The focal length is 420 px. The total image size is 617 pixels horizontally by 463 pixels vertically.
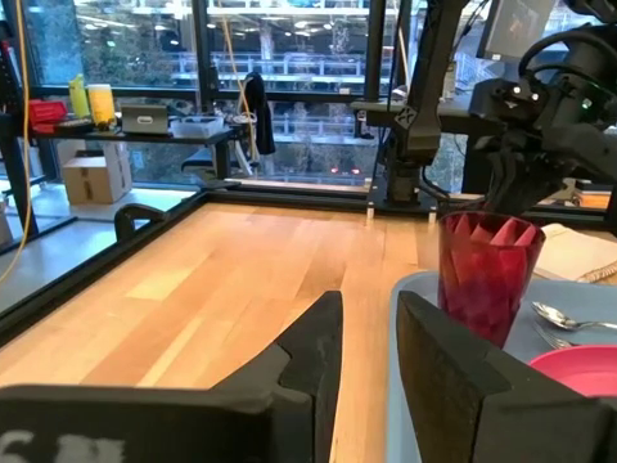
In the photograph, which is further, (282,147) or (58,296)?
(282,147)

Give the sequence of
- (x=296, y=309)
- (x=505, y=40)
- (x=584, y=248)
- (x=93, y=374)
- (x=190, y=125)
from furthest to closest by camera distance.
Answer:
1. (x=190, y=125)
2. (x=505, y=40)
3. (x=584, y=248)
4. (x=296, y=309)
5. (x=93, y=374)

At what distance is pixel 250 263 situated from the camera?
56.1cm

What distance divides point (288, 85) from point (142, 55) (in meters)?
1.262

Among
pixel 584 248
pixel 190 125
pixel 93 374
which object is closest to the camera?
pixel 93 374

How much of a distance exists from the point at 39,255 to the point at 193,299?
2543 millimetres

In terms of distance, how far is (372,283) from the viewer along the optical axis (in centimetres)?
51.0

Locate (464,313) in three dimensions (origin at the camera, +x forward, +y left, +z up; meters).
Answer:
(0.369, -0.142, -0.074)

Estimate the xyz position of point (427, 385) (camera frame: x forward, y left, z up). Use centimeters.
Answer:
(7.8, -2.3, -3.0)

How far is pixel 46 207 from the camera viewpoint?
3342 millimetres

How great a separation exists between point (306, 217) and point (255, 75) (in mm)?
2501

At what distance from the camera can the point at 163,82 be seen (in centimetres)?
357.5

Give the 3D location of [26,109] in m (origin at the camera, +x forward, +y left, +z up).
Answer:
(2.042, 1.345, 0.580)

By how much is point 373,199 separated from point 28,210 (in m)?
2.509

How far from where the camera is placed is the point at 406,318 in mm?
91

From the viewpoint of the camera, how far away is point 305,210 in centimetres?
75.5

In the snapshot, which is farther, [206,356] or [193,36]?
[193,36]

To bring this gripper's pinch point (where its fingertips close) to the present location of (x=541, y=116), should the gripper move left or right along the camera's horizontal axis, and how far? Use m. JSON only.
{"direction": "right", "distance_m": 0.194}

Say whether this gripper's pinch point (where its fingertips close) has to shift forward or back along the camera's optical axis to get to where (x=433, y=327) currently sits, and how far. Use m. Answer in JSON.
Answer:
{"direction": "back", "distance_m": 0.027}

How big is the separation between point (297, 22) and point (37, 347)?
3337mm

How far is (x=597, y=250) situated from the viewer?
0.570 meters

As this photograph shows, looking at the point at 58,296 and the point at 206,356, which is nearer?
the point at 206,356

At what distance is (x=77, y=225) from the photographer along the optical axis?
2.983 m

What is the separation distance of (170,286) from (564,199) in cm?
72.3

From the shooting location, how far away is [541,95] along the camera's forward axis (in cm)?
35.8

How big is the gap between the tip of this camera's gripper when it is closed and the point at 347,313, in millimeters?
348

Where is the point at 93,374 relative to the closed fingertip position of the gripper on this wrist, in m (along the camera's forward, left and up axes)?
(0.248, 0.197, -0.101)
